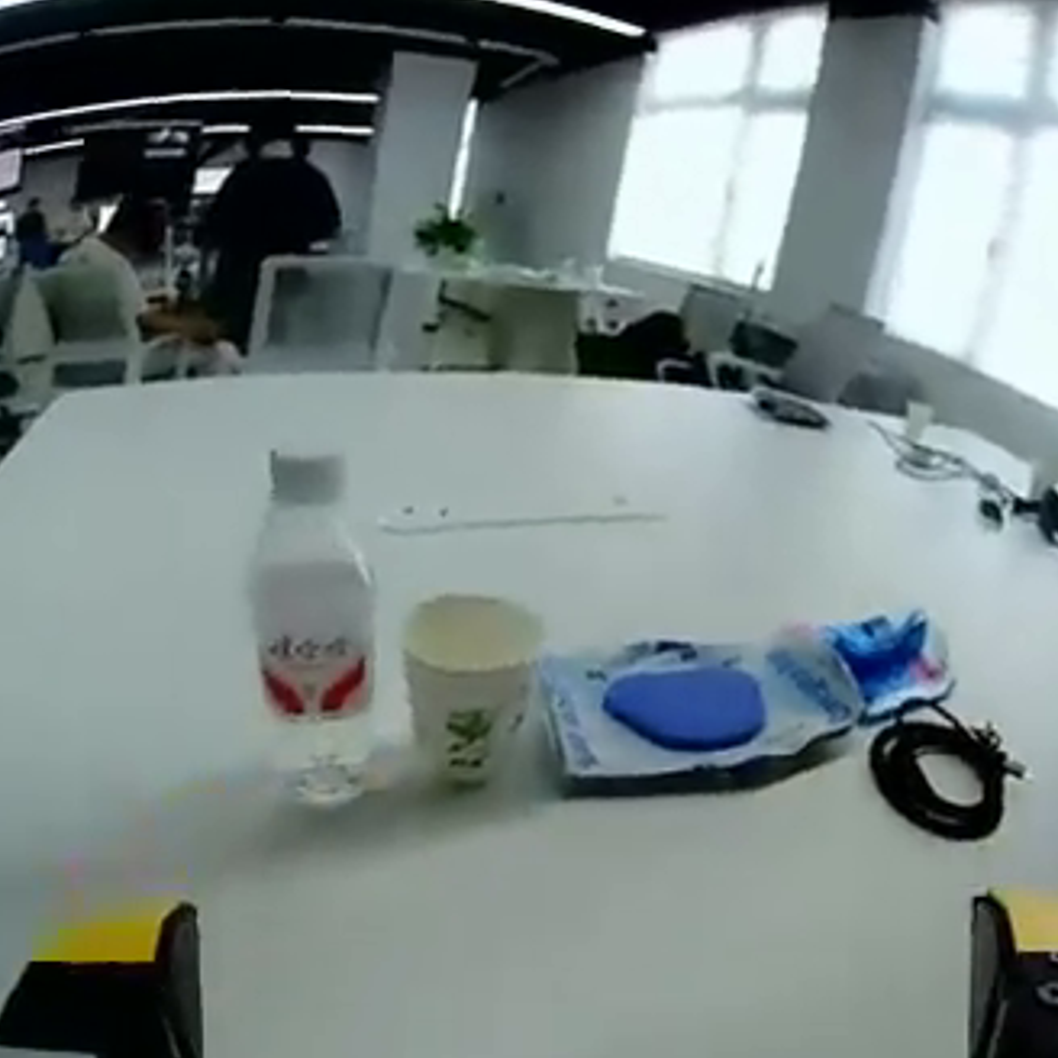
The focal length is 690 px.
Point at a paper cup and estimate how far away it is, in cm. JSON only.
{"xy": [469, 691], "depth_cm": 31.2}
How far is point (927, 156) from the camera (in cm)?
209.5
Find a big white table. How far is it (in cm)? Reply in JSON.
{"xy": [530, 891], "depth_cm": 30.1}
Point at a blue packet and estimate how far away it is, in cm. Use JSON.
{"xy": [875, 653], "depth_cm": 48.9}
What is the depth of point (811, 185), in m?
2.67
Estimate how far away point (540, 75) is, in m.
4.63
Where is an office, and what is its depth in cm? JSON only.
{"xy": [43, 308], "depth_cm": 174.8}
